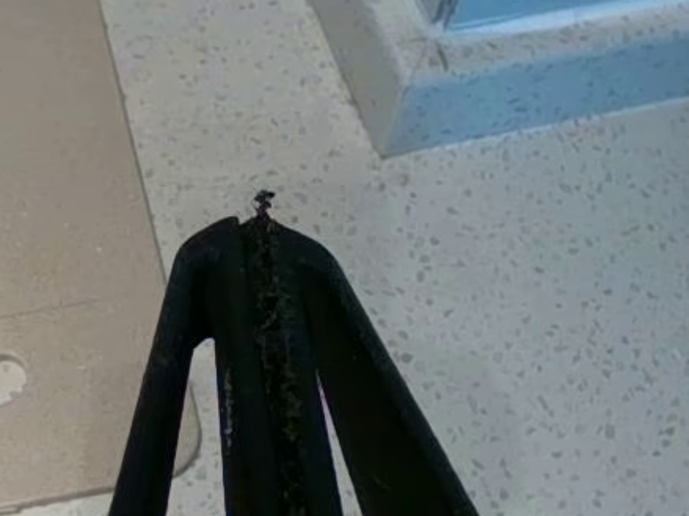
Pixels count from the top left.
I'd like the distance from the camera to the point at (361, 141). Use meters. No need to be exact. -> Depth: 0.37 m.
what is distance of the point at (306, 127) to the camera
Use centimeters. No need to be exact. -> Depth: 36 cm.
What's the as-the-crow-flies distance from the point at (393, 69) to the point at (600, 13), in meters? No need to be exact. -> About 0.08 m, straight-line.
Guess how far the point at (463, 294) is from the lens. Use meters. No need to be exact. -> Somewhere near 0.35 m.
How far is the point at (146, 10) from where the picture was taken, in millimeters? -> 371 mm from the camera.
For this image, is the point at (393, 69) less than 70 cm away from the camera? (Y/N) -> Y
